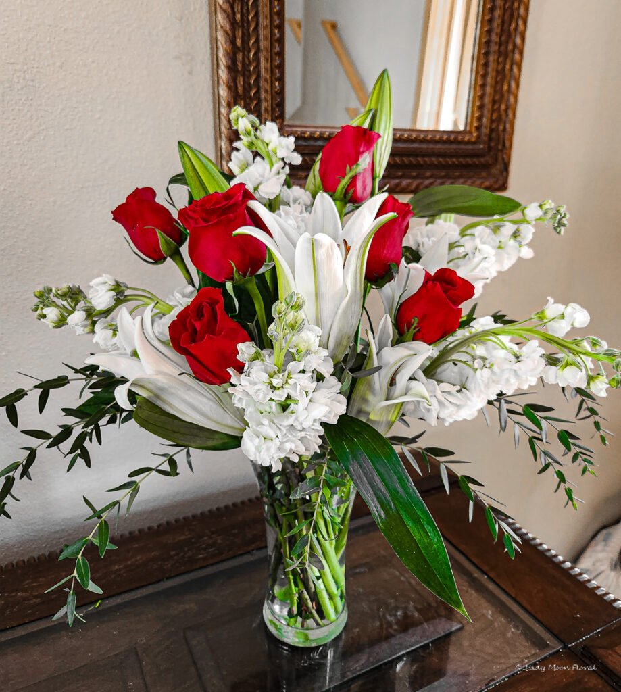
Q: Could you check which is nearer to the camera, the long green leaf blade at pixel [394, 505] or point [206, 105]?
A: long green leaf blade at pixel [394, 505]
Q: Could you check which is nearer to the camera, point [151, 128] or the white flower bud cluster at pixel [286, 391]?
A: white flower bud cluster at pixel [286, 391]
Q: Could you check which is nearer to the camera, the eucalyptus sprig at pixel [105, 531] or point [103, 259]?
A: eucalyptus sprig at pixel [105, 531]
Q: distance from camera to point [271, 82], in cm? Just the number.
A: 111.0
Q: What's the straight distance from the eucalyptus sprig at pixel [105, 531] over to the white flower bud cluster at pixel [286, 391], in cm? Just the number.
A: 25.3
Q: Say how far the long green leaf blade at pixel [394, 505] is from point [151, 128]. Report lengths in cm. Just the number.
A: 64.6
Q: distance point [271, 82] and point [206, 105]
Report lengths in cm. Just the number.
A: 9.9
